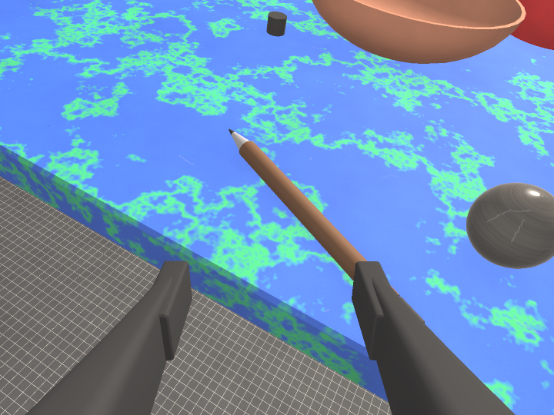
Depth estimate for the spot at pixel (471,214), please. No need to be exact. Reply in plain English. The picture puts the spot at pixel (471,214) at a depth of 7 inches.
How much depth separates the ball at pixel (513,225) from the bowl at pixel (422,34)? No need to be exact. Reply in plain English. The depth of the bowl at pixel (422,34) minus the depth of the ball at pixel (513,225) comes out to 4 inches.
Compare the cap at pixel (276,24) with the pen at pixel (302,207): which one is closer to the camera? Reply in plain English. The cap at pixel (276,24) and the pen at pixel (302,207) differ in depth, and the closer of them is the pen.
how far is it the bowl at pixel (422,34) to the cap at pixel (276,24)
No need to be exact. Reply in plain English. The Euclidean distance from the bowl at pixel (422,34) to the cap at pixel (276,24) measures 5 inches.
